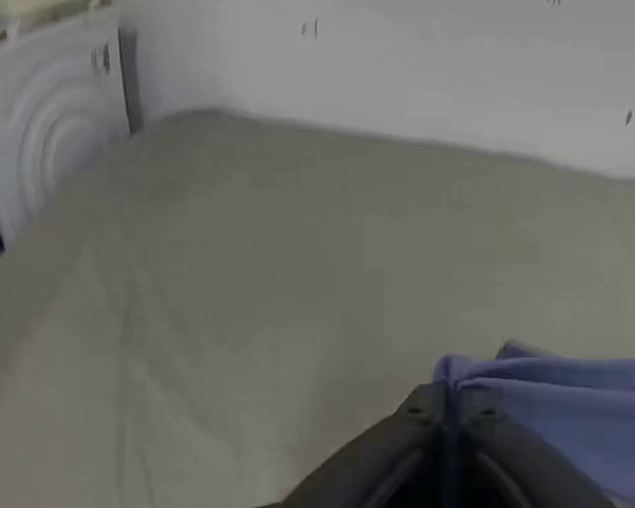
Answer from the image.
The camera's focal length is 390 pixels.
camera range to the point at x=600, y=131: 886 mm.
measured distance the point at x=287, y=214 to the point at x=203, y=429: 419 mm.
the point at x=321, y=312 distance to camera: 548 mm.
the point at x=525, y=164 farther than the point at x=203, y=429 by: 524 mm.
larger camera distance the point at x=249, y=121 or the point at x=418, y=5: The point at x=249, y=121.
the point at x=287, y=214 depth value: 731 mm.
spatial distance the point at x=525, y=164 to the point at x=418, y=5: 535 mm.
